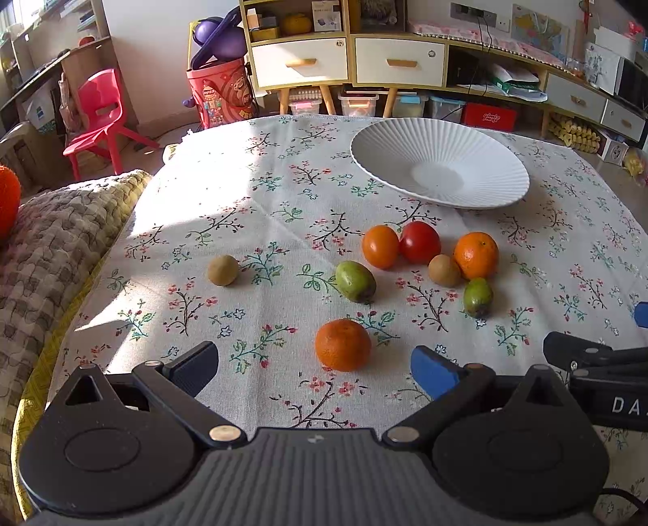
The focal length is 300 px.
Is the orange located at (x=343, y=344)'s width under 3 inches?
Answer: yes
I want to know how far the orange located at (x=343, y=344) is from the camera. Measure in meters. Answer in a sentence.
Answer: The camera sees the orange located at (x=343, y=344) at a depth of 0.18 meters.
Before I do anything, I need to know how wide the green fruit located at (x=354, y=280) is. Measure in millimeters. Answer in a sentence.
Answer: From the image, the width of the green fruit located at (x=354, y=280) is estimated at 35 millimeters.
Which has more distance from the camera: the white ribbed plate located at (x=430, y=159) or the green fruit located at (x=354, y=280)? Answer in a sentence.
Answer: In this photo, of the green fruit located at (x=354, y=280) and the white ribbed plate located at (x=430, y=159), the more distant one is the white ribbed plate.
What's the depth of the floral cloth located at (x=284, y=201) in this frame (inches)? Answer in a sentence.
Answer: The z-distance from the camera to the floral cloth located at (x=284, y=201) is 13 inches.
